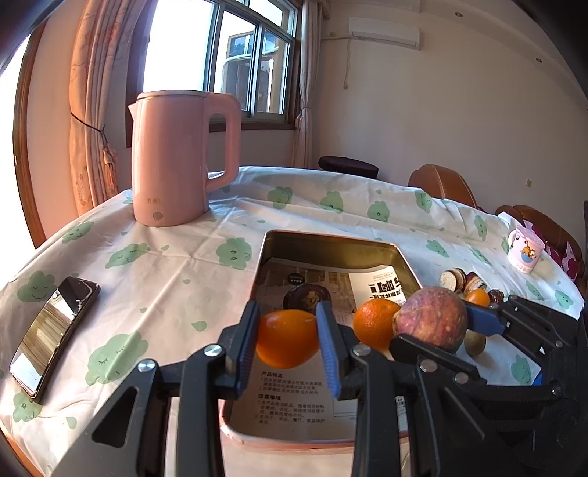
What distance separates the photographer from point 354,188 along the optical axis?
0.413m

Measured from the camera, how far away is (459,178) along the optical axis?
114.5 centimetres

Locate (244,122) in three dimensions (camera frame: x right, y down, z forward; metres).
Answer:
(-0.316, -0.937, 1.420)

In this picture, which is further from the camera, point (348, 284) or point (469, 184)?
point (469, 184)

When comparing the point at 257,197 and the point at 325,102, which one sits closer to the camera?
the point at 257,197

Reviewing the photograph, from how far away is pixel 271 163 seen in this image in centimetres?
192.8

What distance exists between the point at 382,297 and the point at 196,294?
18.9 cm

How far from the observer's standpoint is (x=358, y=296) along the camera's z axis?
0.224 metres

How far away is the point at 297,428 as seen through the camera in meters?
0.110

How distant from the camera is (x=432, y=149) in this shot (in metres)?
1.868

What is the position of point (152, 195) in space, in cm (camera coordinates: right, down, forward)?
(-20.5, -8.5, 29.0)

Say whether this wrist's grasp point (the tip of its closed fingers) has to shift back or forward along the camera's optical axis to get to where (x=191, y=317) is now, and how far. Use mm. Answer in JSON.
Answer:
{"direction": "forward", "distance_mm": 47}

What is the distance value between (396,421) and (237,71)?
75.49 inches

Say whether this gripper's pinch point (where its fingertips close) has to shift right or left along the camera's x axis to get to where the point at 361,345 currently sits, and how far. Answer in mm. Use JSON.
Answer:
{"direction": "right", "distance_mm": 29}

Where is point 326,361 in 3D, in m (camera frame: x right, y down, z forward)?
(0.016, 0.045, 0.084)

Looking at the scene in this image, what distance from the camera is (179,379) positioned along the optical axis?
6.5cm

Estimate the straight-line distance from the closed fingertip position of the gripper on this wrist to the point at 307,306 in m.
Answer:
0.055

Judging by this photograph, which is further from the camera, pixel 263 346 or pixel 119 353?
pixel 119 353

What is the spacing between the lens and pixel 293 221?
1.141 feet

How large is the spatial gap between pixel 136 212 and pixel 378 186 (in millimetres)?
453

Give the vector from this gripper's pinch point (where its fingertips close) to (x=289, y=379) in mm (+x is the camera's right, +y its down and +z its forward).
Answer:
(2, 57, 12)

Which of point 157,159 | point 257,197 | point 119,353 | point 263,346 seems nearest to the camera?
point 263,346

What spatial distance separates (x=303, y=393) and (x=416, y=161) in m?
2.577

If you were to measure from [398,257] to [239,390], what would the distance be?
0.216m

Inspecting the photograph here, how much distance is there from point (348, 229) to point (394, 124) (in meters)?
2.312

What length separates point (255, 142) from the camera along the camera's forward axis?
1628mm

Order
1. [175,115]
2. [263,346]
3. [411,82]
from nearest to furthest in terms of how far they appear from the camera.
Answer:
1. [263,346]
2. [175,115]
3. [411,82]
